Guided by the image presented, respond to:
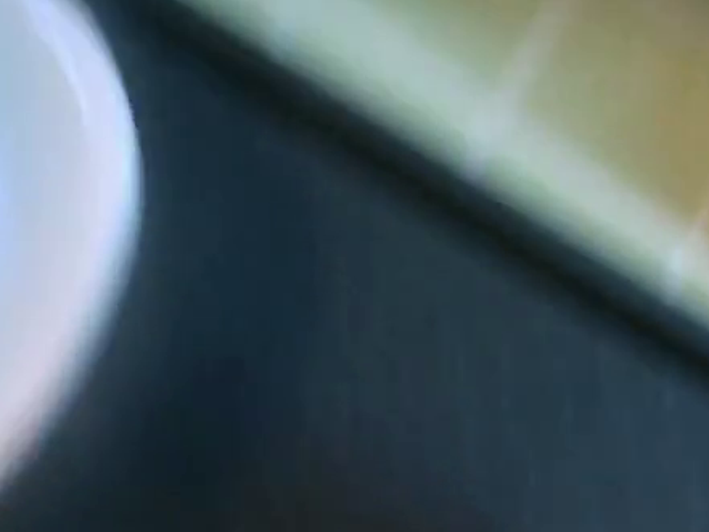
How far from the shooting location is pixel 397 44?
31.3 cm

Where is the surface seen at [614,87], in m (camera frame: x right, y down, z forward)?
(0.055, -0.038, 0.306)

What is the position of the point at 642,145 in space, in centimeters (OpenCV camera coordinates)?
(6.0, -2.5, 30.4)

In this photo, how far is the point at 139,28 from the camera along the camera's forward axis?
0.321 meters

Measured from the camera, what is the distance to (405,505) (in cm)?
29.8

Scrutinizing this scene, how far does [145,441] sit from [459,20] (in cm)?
11.1

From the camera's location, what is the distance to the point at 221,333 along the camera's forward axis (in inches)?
12.10

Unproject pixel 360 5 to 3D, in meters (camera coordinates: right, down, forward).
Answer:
(0.001, -0.056, 0.314)

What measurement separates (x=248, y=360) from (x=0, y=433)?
0.053 m

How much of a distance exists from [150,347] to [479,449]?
0.073 m

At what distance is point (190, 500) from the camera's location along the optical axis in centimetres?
30.4

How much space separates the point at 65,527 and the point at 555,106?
0.446 feet

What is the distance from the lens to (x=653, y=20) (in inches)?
12.07

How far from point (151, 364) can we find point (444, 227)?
6.8cm

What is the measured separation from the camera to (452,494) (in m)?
0.297

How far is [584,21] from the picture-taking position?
309 millimetres

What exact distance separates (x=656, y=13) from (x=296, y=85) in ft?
0.257

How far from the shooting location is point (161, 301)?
0.310 metres
